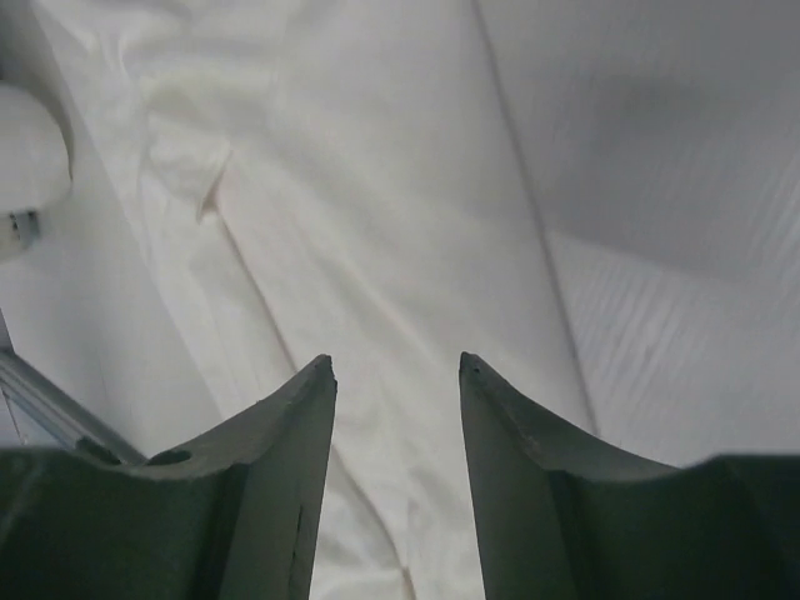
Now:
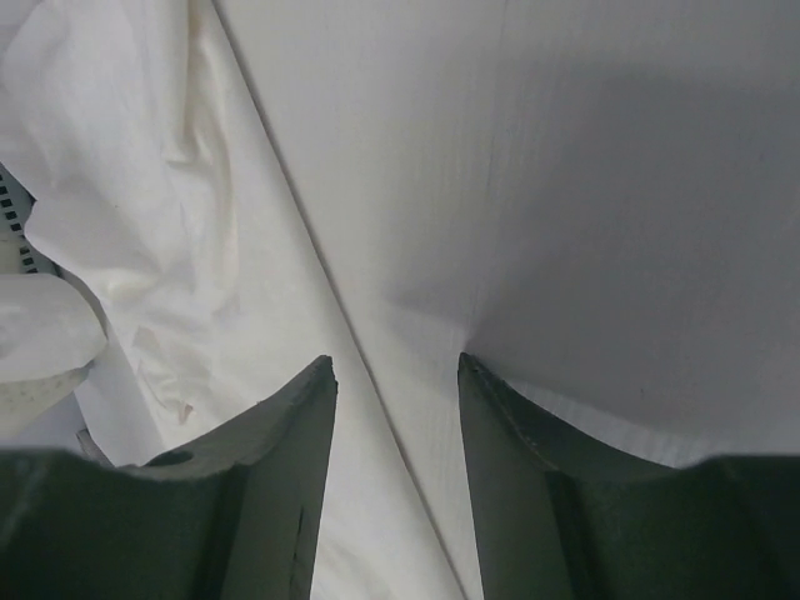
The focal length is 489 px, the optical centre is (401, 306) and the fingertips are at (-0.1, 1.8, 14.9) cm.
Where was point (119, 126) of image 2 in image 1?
out of view
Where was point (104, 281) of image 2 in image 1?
[116, 31]
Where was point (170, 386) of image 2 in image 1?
[189, 174]
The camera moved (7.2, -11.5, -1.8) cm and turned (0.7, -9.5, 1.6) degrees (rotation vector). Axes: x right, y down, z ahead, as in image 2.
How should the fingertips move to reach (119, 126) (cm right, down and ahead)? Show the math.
Same point in image 1: out of view, so can't triangulate
Depth by eye: about 25.0 cm
Right of the camera: about -14.6 cm
Down from the camera: about -9.3 cm
From the fingertips = (right, down, depth) - fingertips = (-14.6, -9.3, 25.0) - (-0.1, 1.8, 14.9) = (-14.5, -11.1, 10.1) cm
Would the fingertips close on that exact spot? no
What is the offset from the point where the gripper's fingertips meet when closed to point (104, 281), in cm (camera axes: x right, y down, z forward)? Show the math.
Same point in image 1: (116, 31)
Lens distortion: small
With the camera's turn undone = (116, 31) rotated by (-0.7, 9.5, -1.6) degrees = (211, 66)
Disparity in y = 66 - 281 = -215 px
Pixels from centre = 66 - 306 = -240 px
Depth = (focal length * move down - pixels from centre * move ahead) / disparity = (489 * (-11.5) - (-240) * (-1.8)) / (-215) = (-5623.5 - 432) / (-215) = -6055.5 / (-215) = 28.2 cm
Right of the camera = (x - centre x) * depth / focal length = (104 - 401) * 28.2 / 489 = -17.1 cm
Down from the camera = (y - centre y) * depth / focal length = (281 - 306) * 28.2 / 489 = -1.4 cm
From the fingertips = (right, down, depth) - fingertips = (-17.1, -1.4, 28.2) - (-0.1, 1.8, 14.9) = (-17.0, -3.2, 13.3) cm
Would the fingertips close on that exact spot? no
